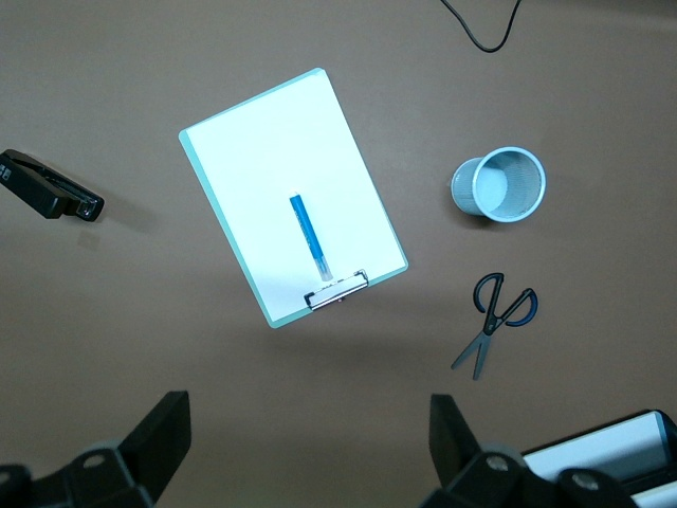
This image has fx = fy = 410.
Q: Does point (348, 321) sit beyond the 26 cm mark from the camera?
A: Yep.
